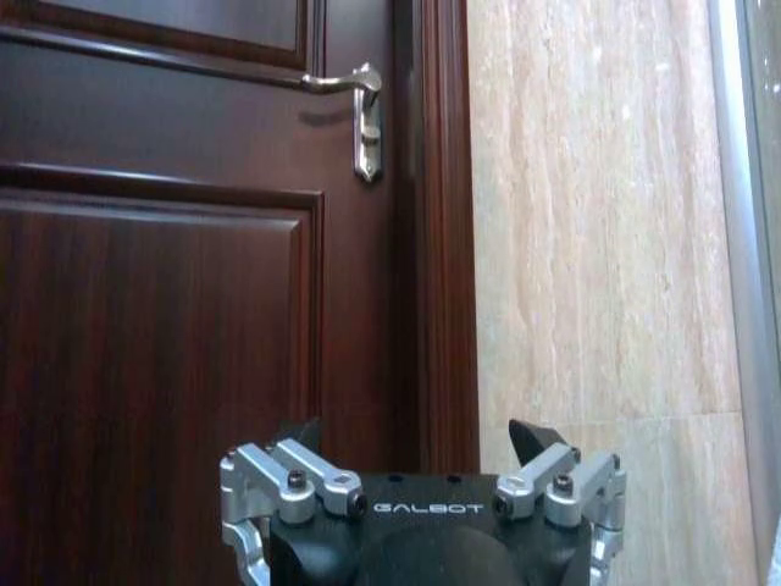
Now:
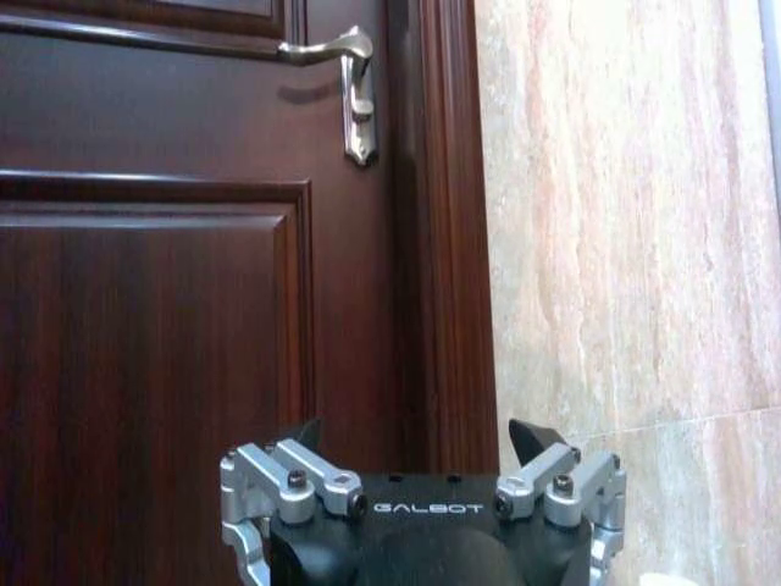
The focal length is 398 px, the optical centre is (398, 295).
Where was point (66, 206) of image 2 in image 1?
[115, 200]
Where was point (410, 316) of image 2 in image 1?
[407, 312]
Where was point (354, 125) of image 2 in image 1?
[363, 147]
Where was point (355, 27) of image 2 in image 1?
[366, 64]
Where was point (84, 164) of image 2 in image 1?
[133, 165]
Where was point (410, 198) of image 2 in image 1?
[410, 211]
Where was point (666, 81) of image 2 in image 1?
[631, 126]
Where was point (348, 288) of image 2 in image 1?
[353, 287]
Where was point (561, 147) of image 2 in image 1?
[540, 176]
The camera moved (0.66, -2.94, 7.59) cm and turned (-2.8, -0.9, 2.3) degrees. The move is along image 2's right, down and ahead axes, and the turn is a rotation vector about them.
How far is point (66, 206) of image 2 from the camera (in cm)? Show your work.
In image 1: (115, 200)
Lens distortion: small, but non-square pixels can throw off triangulation
Depth by eye ≈ 44.3 cm
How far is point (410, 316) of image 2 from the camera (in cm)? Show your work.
In image 1: (407, 312)
Lens distortion: small
With the camera's turn undone = (407, 312) rotated by (2.8, 0.9, -2.3) degrees = (414, 292)
Disparity in y = 292 − 316 = -24 px
Pixels from centre = 292 − 295 = -3 px
Depth = (focal length × move down − pixels from centre × move ahead) ÷ disparity = (398 × (-2.94) − (-3) × 7.59) ÷ (-24) = (-1170.12 − (-22.77)) ÷ (-24) = -1147.35 ÷ (-24) = 47.8 cm
